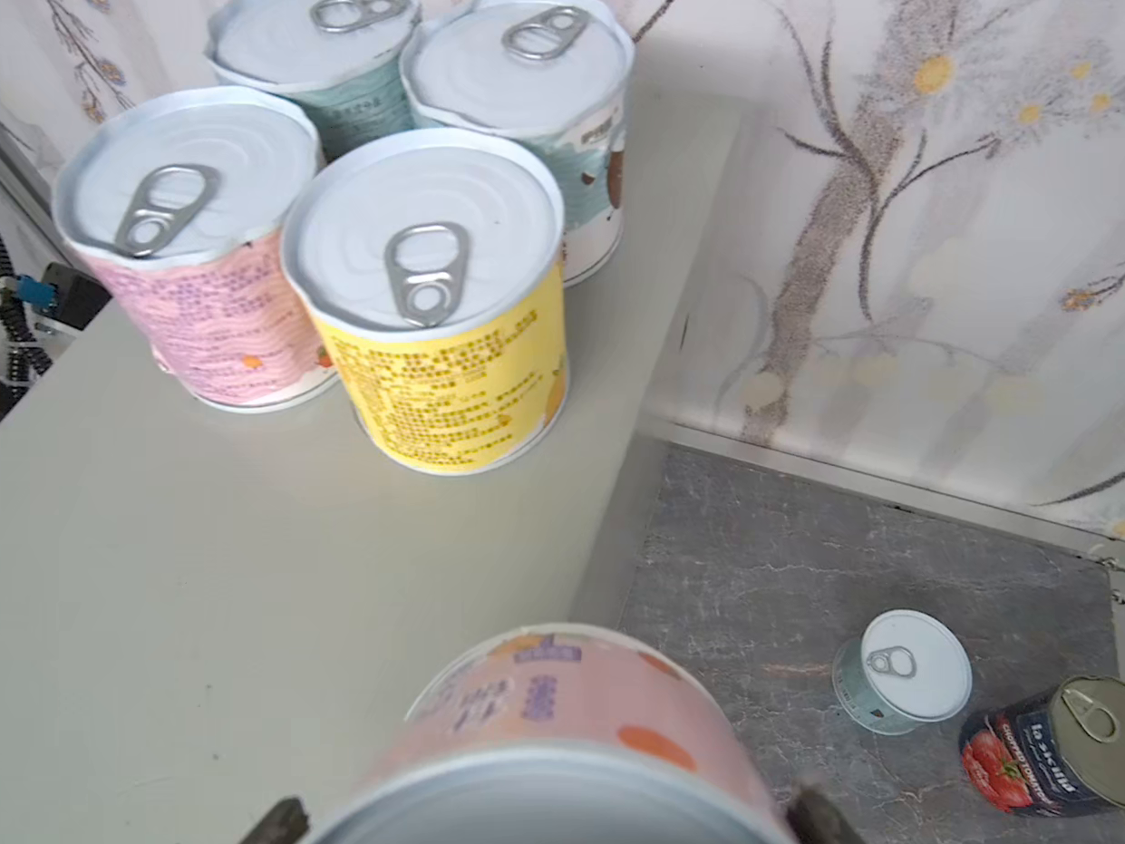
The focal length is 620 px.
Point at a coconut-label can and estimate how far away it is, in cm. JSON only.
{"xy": [308, 37], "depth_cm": 20.9}
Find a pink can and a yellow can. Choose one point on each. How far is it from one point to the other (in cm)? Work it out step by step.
Pink can: at (175, 196), depth ~ 17.5 cm
Yellow can: at (423, 229), depth ~ 16.3 cm
Offset in the image plane ~ 7.5 cm
Depth offset = 17.5 - 16.3 = 1.2 cm
Straight-line distance = sqrt(offset in the image plane**2 + depth offset**2) = sqrt(7.5**2 + 1.2**2) = 7.6 cm
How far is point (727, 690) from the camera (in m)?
0.502
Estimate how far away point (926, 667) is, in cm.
44.6
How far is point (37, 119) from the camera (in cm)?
60.6
